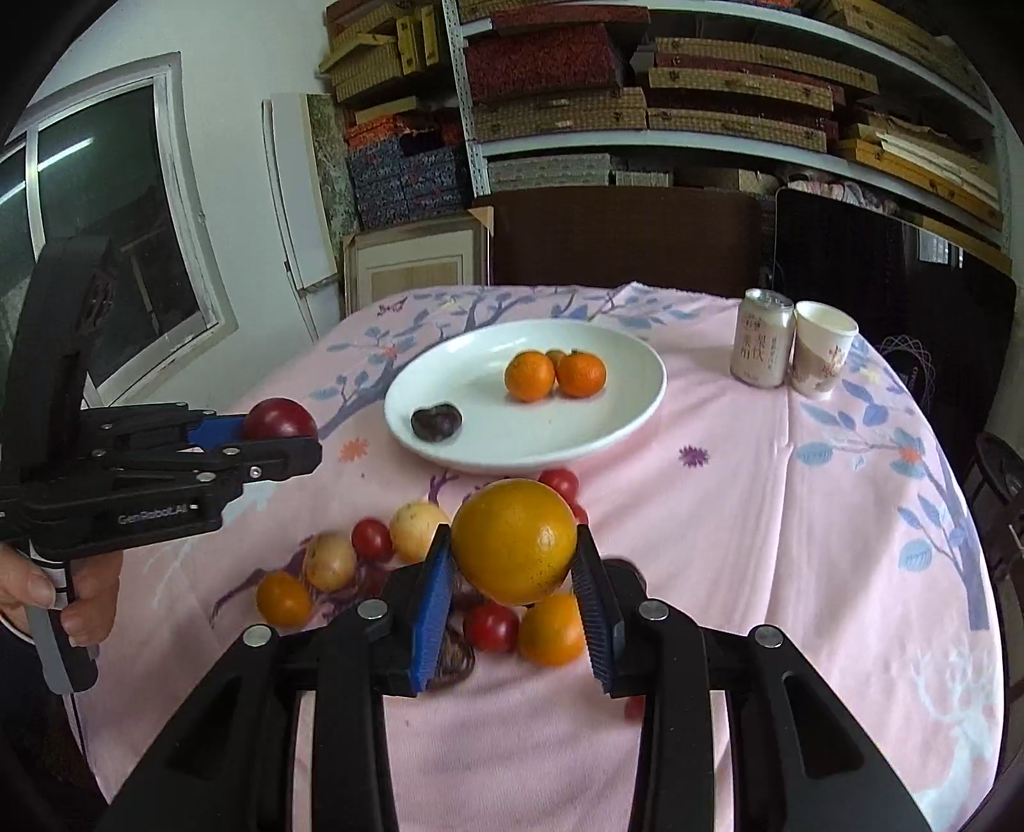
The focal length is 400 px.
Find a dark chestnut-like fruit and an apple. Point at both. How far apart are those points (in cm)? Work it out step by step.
Dark chestnut-like fruit: pixel (437, 421), depth ≈ 31.8 cm
Apple: pixel (279, 418), depth ≈ 16.2 cm
Gap across the image ≈ 4.8 cm
Depth gap = 31.8 - 16.2 = 15.6 cm
Distance = √(gap across the image² + depth gap²) = √(4.8² + 15.6²) = 16.3 cm
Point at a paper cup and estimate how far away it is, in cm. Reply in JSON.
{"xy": [823, 349], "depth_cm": 28.4}
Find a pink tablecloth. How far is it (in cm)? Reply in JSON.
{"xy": [768, 512], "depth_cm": 23.3}
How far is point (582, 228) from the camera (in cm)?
104.3
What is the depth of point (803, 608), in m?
0.171
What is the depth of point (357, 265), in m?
1.345
